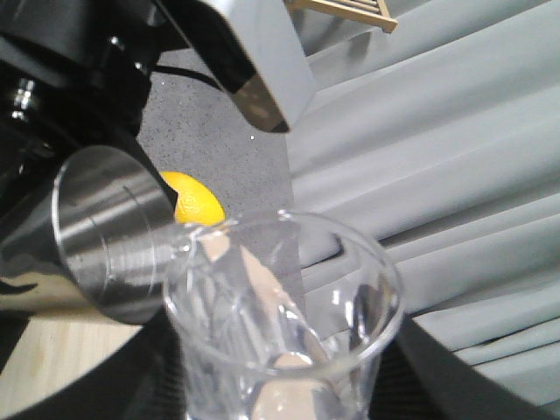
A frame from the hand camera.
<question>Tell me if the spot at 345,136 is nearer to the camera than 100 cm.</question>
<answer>Yep.</answer>
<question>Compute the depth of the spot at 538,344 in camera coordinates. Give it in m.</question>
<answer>I'd say 0.508 m.</answer>
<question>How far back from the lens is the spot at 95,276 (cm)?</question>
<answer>Maybe 10.5 cm.</answer>
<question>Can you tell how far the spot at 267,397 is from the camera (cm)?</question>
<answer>8.1 cm.</answer>
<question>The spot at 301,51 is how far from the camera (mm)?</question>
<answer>I'd say 134 mm.</answer>
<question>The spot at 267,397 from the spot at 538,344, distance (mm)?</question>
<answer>Straight line: 540 mm.</answer>
